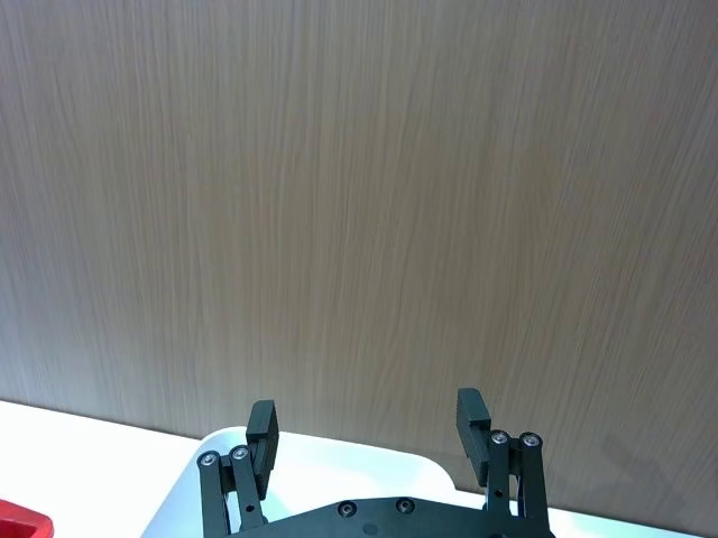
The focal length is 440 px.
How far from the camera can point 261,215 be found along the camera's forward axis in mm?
373

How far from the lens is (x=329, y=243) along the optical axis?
1.220ft

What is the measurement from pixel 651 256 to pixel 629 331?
0.212ft

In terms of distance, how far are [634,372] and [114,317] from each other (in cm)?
48.0

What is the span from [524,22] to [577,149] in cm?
9.3

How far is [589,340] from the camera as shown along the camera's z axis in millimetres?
362

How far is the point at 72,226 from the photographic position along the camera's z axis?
407 millimetres

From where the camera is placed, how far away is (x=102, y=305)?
435 mm

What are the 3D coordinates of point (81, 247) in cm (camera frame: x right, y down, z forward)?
(-26.0, -2.1, 41.4)

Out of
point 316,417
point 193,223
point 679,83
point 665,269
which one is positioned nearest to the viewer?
point 679,83

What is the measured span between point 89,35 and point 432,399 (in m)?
0.420

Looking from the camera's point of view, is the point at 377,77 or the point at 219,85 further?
the point at 219,85

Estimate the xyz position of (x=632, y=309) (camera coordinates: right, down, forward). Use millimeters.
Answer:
(217, 32, 346)

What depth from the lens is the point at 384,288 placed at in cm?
37.8

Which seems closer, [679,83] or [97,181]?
[679,83]

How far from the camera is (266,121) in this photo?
0.343 m

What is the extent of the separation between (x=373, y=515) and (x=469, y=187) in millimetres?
271

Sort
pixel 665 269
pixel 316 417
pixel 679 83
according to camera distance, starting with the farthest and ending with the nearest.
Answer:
pixel 316 417
pixel 665 269
pixel 679 83

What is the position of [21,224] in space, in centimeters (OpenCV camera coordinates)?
(-31.7, -4.3, 41.5)

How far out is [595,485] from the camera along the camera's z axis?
0.417m

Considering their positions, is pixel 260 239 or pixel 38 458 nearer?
pixel 260 239

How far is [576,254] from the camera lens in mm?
338

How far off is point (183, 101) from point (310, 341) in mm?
230
